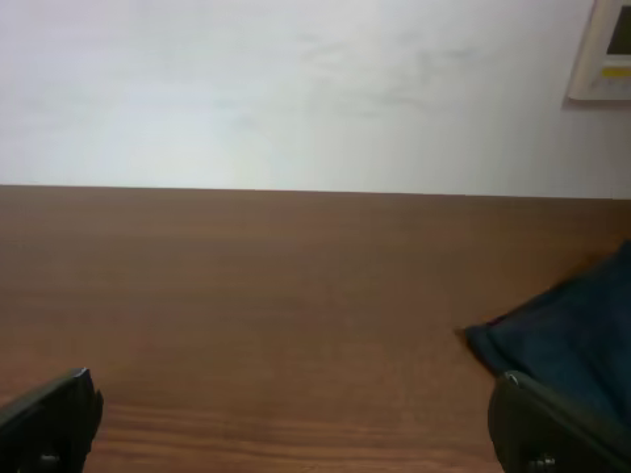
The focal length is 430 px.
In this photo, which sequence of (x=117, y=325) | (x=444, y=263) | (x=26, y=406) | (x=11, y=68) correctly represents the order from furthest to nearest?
(x=11, y=68), (x=444, y=263), (x=117, y=325), (x=26, y=406)

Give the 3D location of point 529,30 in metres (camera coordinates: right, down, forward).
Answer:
(0.264, -0.255, 0.538)

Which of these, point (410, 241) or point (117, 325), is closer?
point (117, 325)

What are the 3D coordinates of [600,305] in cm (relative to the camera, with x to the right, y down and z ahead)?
(25.5, 6.2, 39.3)

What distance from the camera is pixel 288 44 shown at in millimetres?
535

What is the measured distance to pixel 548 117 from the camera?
0.59 metres

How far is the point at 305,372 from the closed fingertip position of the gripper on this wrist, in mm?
238

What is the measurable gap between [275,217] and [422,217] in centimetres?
19.4

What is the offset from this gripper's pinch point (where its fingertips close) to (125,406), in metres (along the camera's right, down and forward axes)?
(-0.126, 0.083, 0.192)

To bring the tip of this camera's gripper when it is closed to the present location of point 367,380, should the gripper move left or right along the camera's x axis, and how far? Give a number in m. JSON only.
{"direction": "right", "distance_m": 0.043}

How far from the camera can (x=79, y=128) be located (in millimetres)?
579

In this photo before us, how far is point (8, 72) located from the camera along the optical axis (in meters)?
0.54

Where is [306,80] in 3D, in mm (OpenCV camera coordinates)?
(-12, -204, 558)

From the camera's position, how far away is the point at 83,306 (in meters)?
0.38

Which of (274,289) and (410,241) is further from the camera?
(410,241)

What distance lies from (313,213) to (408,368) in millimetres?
281

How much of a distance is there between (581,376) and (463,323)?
9.3 cm

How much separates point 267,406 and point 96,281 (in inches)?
9.16

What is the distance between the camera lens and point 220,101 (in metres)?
0.57

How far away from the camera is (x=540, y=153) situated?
618 millimetres

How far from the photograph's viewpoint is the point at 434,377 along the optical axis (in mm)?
325

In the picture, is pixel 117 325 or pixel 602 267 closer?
pixel 117 325

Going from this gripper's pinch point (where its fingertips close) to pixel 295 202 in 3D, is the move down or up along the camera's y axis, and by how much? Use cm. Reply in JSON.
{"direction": "up", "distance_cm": 8.1}

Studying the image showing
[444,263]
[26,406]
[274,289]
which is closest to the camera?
[26,406]

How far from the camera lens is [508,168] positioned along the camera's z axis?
2.065 feet

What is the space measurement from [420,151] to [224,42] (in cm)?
30.3

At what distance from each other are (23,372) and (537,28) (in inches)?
25.72
